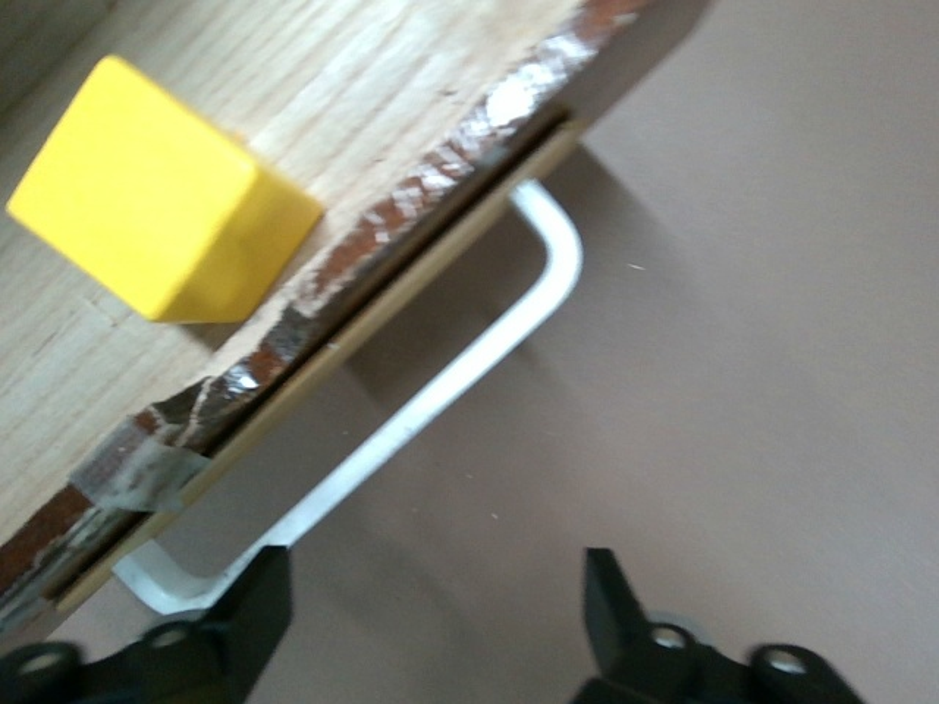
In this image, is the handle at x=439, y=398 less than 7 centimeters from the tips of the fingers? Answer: yes
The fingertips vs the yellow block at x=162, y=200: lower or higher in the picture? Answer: In the picture, the fingertips appear lower than the yellow block at x=162, y=200.
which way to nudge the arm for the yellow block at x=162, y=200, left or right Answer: My answer: left.
